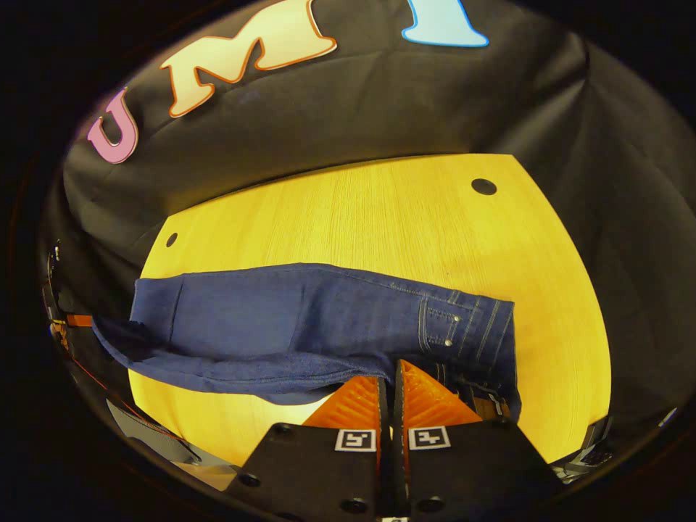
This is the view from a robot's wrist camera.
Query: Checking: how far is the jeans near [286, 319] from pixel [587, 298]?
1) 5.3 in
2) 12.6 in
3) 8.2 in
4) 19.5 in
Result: 4
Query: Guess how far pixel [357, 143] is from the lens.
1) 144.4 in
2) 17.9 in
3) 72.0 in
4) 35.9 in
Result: 2
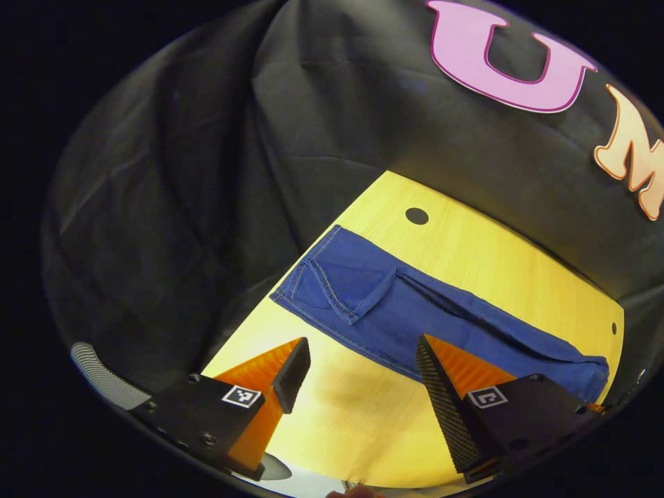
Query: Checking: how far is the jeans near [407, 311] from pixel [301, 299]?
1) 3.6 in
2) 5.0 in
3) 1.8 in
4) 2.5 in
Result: 2
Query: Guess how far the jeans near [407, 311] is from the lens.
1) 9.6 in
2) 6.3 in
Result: 1
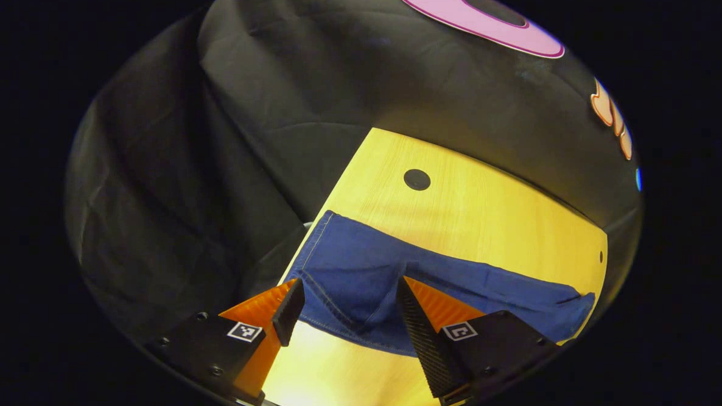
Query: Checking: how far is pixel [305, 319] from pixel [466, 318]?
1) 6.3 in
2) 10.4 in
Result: 1
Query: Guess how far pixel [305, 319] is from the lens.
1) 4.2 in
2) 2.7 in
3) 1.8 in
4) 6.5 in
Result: 4
